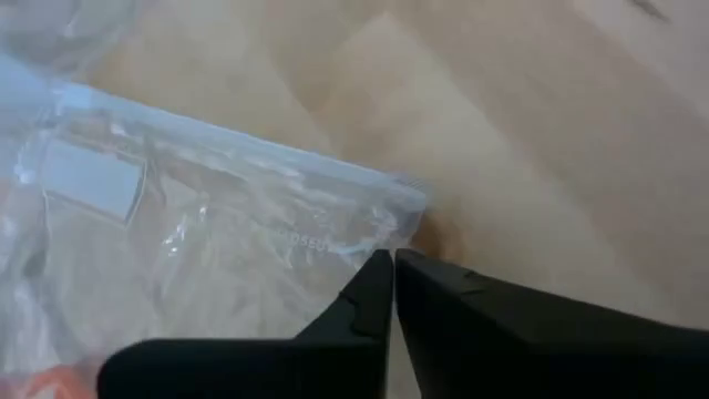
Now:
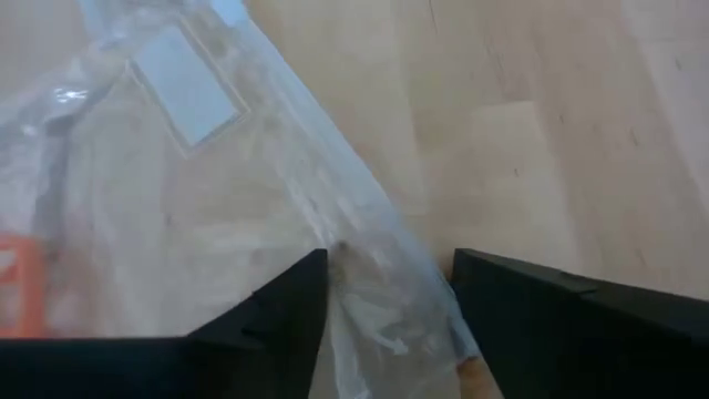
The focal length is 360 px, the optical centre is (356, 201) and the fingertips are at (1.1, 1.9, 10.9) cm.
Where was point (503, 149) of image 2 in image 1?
[380, 68]
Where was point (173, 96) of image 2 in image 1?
[91, 193]
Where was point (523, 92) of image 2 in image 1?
[373, 9]
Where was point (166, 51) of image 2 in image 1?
[66, 164]
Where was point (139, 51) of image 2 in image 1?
[44, 177]
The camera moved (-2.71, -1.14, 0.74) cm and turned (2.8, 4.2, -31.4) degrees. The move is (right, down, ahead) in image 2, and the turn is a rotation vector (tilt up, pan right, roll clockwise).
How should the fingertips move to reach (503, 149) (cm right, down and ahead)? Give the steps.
Match in image 1: (380, 68)
Lens distortion: small
Without the rotation = (380, 68) rotated by (-2.8, -4.2, 31.4) degrees = (414, 112)
Parallax in x = 414 − 503 = -89 px
Pixels from centre = 414 − 356 = 58 px
Depth = (focal length × move right − pixels from centre × move ahead) / parallax = (360 × (-2.71) − 58 × 0.74) / (-89) = (-975.6 − 42.92) / (-89) = -1018.52 / (-89) = 11.4 cm
Right of the camera = (x − centre x) × depth / focal length = (503 − 356) × 11.4 / 360 = 4.7 cm
Down from the camera = (y − centre y) × depth / focal length = (149 − 201) × 11.4 / 360 = -1.6 cm
From the fingertips = (right, down, depth) − fingertips = (4.7, -1.6, 11.4) − (1.1, 1.9, 10.9) = (3.6, -3.5, 0.5) cm
Between the fingers? no
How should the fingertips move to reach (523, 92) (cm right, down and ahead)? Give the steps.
Match in image 1: (373, 9)
Lens distortion: small
Without the rotation = (373, 9) rotated by (-2.8, -4.2, 31.4) degrees = (438, 61)
Parallax in x = 438 − 523 = -85 px
Pixels from centre = 438 − 356 = 82 px
Depth = (focal length × move right − pixels from centre × move ahead) / parallax = (360 × (-2.71) − 82 × 0.74) / (-85) = (-975.6 − 60.68) / (-85) = -1036.28 / (-85) = 12.2 cm
Right of the camera = (x − centre x) × depth / focal length = (523 − 356) × 12.2 / 360 = 5.7 cm
Down from the camera = (y − centre y) × depth / focal length = (92 − 201) × 12.2 / 360 = -3.7 cm
From the fingertips = (right, down, depth) − fingertips = (5.7, -3.7, 12.2) − (1.1, 1.9, 10.9) = (4.6, -5.6, 1.3) cm
Between the fingers? no
